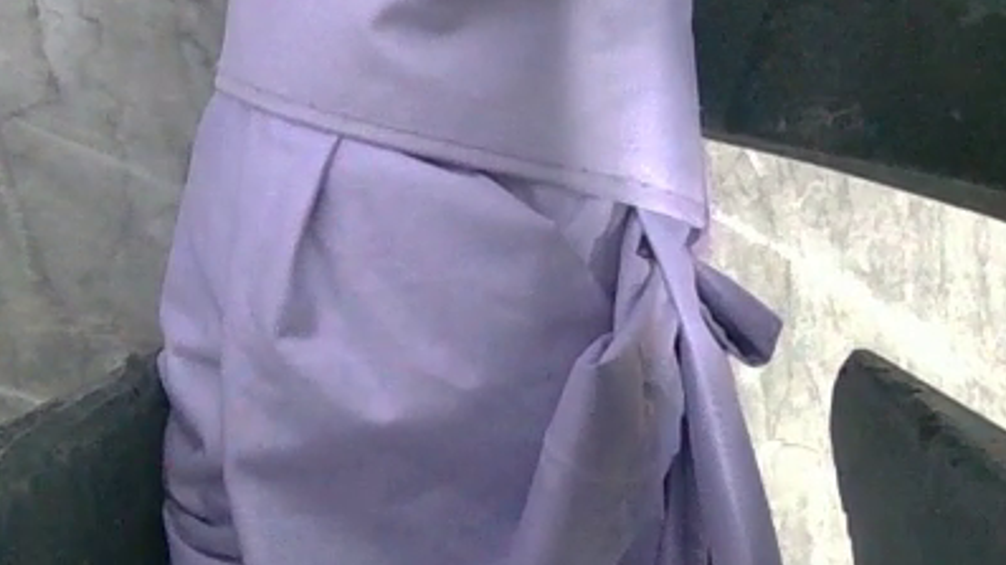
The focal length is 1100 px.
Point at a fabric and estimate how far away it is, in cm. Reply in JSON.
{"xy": [467, 502], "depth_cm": 11.7}
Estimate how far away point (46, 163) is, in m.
0.143
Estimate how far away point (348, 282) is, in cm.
11.7
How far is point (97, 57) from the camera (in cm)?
14.6
